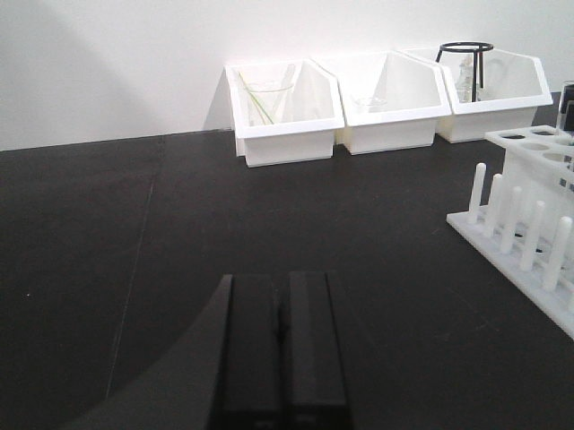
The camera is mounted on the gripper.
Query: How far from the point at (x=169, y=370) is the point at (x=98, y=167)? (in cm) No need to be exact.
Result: 67
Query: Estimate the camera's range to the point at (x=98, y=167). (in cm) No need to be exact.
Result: 69
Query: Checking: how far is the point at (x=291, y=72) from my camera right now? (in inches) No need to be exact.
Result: 31
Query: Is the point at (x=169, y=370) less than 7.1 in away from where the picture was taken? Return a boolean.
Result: True
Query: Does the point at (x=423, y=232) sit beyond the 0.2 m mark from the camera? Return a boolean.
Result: True
